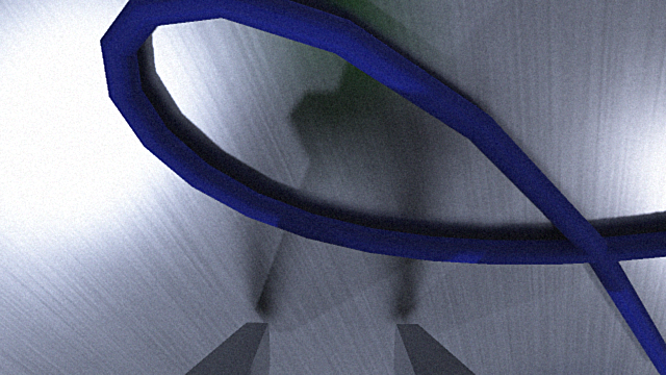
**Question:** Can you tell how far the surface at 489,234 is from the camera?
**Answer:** ~9.9 centimeters.

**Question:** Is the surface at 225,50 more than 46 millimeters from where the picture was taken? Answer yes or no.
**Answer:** Yes.

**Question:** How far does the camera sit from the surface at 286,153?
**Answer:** ~8.6 centimeters.

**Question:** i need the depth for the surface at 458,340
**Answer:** ~12.4 centimeters.

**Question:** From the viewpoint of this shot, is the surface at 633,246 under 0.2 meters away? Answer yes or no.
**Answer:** Yes.

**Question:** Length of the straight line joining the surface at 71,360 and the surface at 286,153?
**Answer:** ~10.1 centimeters.

